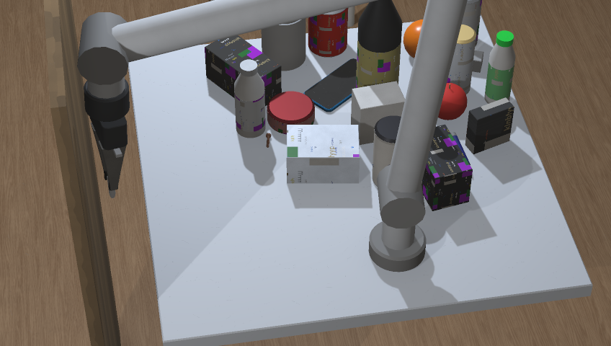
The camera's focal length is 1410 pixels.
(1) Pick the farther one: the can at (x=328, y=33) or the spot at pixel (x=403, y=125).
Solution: The can at (x=328, y=33)
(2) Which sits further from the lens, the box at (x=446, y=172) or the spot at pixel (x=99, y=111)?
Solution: The box at (x=446, y=172)
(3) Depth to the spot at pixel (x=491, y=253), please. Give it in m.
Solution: 2.30 m
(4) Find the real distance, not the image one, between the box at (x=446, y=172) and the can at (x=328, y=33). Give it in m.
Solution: 0.42 m
